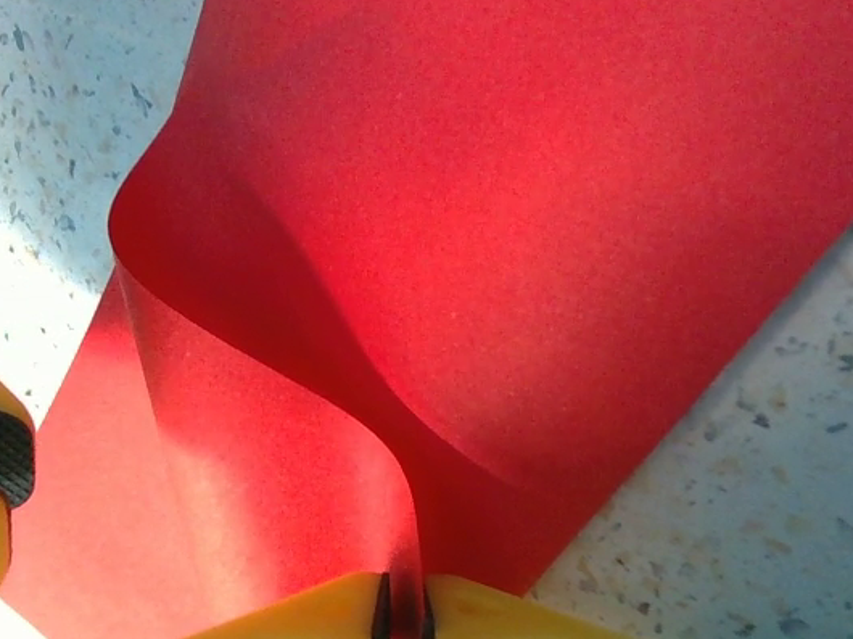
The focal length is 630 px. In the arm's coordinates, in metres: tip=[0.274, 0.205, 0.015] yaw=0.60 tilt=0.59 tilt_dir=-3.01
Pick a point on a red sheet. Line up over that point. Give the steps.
Red sheet: at (448, 232)
Where the gripper would land: (401, 602)
Gap right in the picture ~ 0.005 m
Gap up in the picture ~ 0.053 m
Picture right, in the arm's axes = (cos(yaw), sin(yaw)) = (cos(0.60), sin(0.60)) = (0.825, 0.565)
Picture up, in the arm's axes = (-sin(yaw), cos(yaw)) = (-0.565, 0.825)
Move = gap right * picture right + gap up * picture up = 0.005 * (0.825, 0.565) + 0.053 * (-0.565, 0.825) = (-0.026, 0.047) m
Goal = tip + move = (0.274, 0.205) + (-0.026, 0.047) = (0.248, 0.252) m
Distance to move = sqrt((-0.026)**2 + 0.047**2) = 0.054 m
Already lined up (within 0.02 m)? 0.054 >= 0.02, so no
